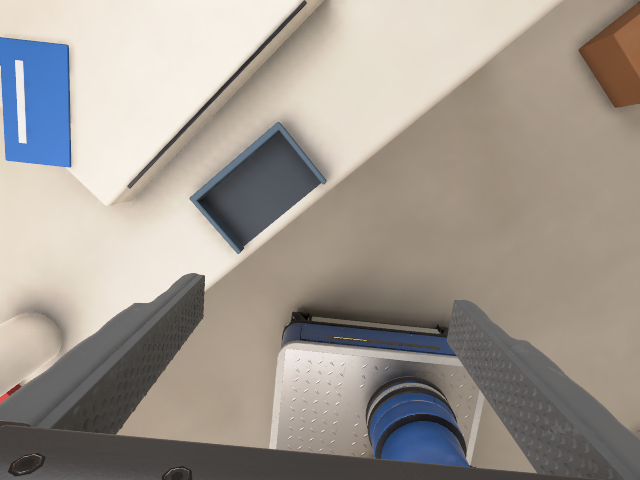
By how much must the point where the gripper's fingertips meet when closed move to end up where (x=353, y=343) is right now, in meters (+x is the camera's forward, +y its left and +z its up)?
(0.797, -0.082, -0.229)

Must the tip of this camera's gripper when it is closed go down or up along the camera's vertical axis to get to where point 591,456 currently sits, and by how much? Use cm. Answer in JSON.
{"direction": "down", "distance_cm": 1.9}

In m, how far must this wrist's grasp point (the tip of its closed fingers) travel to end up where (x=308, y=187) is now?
0.28

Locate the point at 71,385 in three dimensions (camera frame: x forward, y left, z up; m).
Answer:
(0.100, 0.064, -0.037)

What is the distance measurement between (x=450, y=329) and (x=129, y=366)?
150mm

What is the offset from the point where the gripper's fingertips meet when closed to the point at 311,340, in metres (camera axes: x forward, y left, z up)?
(0.793, 0.026, -0.220)

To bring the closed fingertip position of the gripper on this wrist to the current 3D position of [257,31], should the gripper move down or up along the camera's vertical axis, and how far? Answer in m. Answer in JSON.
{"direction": "up", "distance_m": 0.240}

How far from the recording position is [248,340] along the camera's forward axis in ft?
4.15

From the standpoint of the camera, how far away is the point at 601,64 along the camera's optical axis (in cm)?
104.1

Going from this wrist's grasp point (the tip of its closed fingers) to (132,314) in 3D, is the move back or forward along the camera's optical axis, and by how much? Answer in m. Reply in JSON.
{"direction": "back", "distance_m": 0.060}

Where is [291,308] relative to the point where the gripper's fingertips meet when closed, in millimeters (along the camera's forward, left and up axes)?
(1035, 94, -181)

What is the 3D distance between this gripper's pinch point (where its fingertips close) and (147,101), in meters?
0.32

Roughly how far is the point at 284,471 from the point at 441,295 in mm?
1230

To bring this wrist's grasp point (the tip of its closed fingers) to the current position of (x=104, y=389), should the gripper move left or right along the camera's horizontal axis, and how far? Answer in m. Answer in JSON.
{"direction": "left", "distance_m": 0.063}

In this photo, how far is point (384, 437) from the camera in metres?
0.84

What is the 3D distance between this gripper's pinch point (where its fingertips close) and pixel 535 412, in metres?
0.10

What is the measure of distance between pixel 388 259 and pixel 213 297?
1.840 ft

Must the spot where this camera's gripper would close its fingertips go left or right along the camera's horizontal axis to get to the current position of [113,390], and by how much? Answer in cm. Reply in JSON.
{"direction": "left", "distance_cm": 6.3}

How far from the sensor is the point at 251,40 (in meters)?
0.39

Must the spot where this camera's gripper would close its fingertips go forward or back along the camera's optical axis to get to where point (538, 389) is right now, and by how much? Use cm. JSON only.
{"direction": "back", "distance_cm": 8.1}
